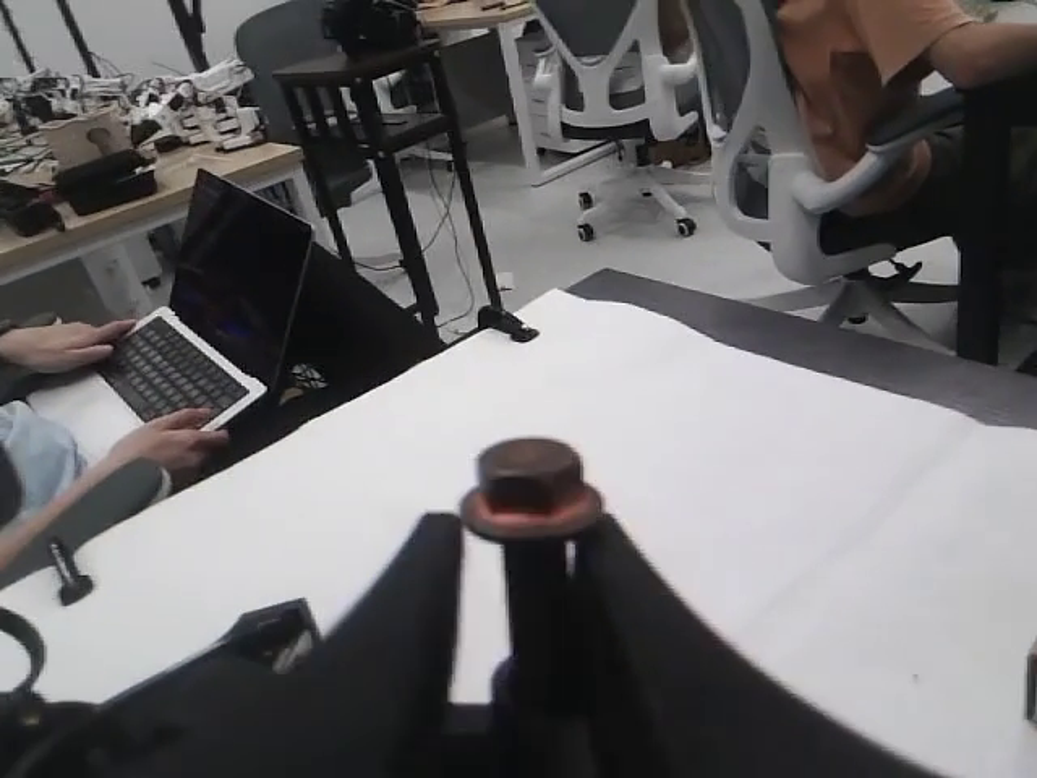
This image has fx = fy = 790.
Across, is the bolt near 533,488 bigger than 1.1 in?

No.

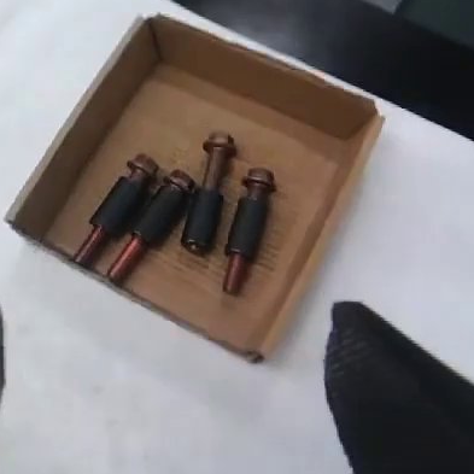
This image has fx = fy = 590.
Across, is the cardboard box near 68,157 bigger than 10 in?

No.

